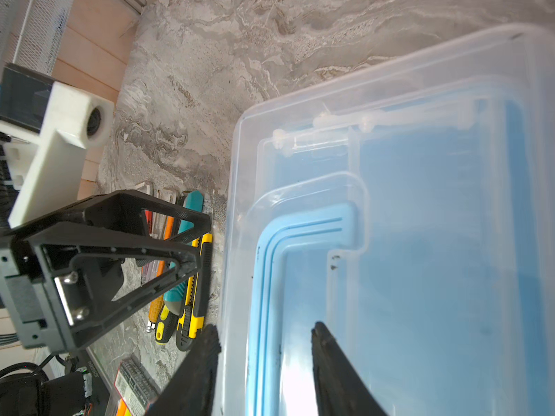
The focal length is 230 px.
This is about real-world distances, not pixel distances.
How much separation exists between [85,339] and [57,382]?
16.49 inches

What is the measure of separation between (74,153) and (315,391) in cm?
19.2

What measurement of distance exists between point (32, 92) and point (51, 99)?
0.034ft

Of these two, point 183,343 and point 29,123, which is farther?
point 183,343

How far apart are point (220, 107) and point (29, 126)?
9.62 inches

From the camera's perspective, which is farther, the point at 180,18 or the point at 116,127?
the point at 116,127

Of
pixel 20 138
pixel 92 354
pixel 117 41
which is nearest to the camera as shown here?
pixel 20 138

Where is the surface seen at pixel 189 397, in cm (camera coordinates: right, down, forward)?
(-2.3, 4.6, 5.9)

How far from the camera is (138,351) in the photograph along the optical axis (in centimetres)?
36.2

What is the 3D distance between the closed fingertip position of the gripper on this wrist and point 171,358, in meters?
0.308

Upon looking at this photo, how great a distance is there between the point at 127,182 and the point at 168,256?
40.8cm

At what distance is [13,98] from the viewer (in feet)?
0.400

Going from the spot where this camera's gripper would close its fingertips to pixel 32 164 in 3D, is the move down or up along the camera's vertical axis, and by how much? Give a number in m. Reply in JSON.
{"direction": "up", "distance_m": 0.073}

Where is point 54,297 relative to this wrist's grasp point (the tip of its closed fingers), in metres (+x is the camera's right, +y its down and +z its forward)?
(-0.109, -0.005, 0.020)

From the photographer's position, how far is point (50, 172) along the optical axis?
0.138 meters

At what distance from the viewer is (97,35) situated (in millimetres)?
541

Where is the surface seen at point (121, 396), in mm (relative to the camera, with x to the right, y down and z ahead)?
(-236, 268, 343)

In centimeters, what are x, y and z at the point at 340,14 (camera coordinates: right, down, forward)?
(6.9, -20.3, 26.0)

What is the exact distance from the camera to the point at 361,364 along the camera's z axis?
0.554 feet

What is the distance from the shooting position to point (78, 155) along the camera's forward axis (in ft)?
0.504

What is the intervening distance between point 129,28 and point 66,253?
2.286ft

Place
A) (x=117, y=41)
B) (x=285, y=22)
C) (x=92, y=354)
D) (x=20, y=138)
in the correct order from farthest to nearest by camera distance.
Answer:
(x=117, y=41), (x=92, y=354), (x=285, y=22), (x=20, y=138)

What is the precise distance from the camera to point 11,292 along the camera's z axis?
11.4cm

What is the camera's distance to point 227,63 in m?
0.349

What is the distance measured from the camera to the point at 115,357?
392mm

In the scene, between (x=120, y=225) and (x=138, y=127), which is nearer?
(x=120, y=225)

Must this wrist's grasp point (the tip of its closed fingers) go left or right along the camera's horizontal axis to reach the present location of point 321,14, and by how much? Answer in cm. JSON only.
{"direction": "right", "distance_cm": 5.7}
